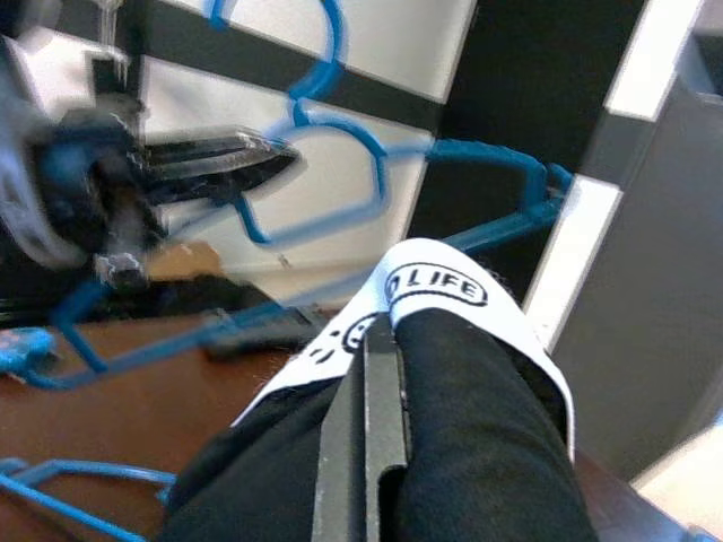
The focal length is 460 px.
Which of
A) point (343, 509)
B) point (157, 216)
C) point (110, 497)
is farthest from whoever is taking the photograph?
point (110, 497)

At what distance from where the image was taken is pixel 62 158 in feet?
0.59

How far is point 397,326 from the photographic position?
109 millimetres

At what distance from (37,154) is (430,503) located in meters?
0.19

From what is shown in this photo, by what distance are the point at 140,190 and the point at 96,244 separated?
1.23 inches

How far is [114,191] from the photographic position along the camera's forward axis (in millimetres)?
197

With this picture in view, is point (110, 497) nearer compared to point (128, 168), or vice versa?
point (128, 168)

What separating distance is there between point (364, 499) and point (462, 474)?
0.01 metres

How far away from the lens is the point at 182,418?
47.4cm

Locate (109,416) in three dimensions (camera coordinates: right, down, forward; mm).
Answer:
(-246, 149, 450)

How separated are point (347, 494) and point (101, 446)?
1.438ft

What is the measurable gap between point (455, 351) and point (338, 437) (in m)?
0.03

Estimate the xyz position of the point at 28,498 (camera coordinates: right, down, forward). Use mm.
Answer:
(-254, 179, 354)

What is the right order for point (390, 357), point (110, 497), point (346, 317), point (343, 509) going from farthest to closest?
1. point (110, 497)
2. point (346, 317)
3. point (390, 357)
4. point (343, 509)

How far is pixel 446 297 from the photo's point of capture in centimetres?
11.5

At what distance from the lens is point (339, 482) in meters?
0.07

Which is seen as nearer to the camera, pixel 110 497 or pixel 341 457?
pixel 341 457

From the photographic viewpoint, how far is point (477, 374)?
0.09 metres

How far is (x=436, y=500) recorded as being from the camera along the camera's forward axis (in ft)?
0.21

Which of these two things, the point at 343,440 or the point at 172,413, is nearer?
the point at 343,440

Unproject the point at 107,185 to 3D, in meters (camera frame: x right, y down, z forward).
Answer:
(-0.107, -0.033, 0.194)

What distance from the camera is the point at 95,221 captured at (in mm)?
197
